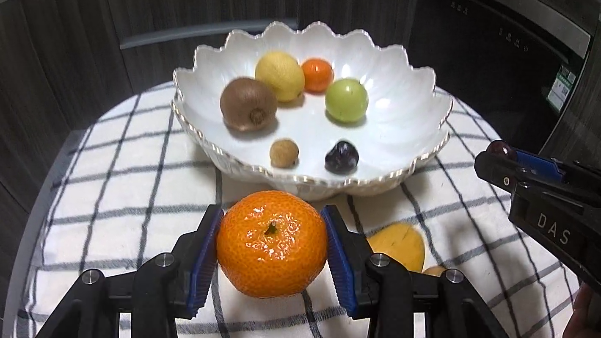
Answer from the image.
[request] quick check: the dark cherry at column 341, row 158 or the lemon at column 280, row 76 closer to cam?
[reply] the dark cherry
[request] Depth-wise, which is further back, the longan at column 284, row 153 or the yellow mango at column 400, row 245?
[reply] the longan
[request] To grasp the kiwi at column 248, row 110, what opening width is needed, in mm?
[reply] about 56 millimetres
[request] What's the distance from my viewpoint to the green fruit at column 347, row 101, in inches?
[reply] about 10.3 inches
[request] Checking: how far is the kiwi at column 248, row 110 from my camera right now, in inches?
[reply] about 9.6 inches
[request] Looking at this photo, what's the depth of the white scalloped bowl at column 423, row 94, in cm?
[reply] about 25.6 centimetres
